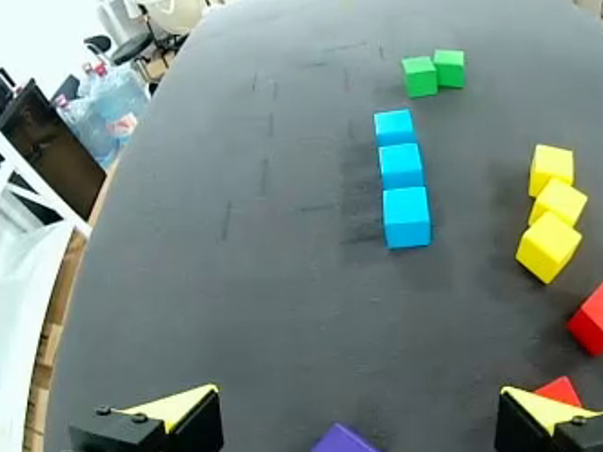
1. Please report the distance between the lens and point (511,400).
Approximately 8.4 cm.
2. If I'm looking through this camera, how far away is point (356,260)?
Approximately 27.3 cm.
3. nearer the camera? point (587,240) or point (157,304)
Point (587,240).
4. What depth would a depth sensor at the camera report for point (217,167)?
Approximately 38.4 cm.
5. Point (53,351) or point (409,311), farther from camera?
Point (53,351).
